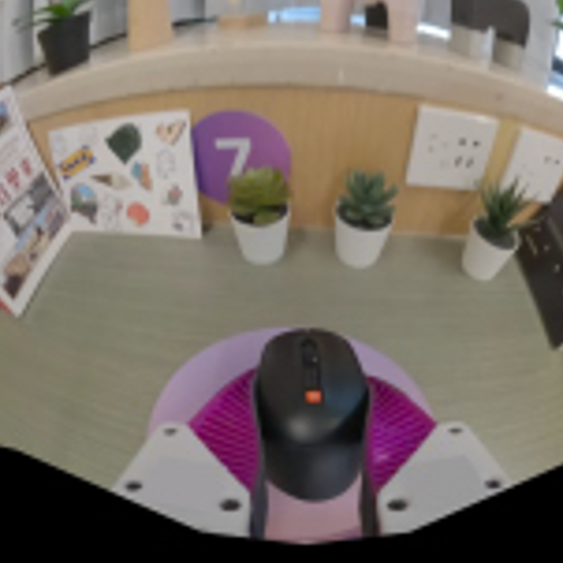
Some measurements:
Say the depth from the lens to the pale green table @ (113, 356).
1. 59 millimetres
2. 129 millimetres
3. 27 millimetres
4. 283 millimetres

4

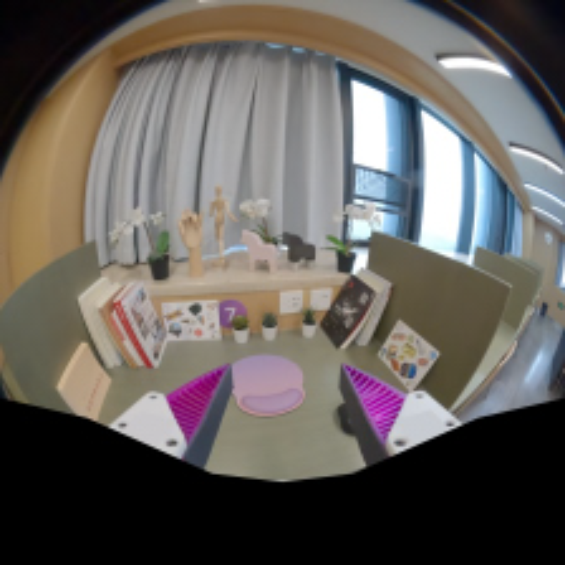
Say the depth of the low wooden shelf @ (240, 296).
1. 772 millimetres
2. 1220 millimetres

1

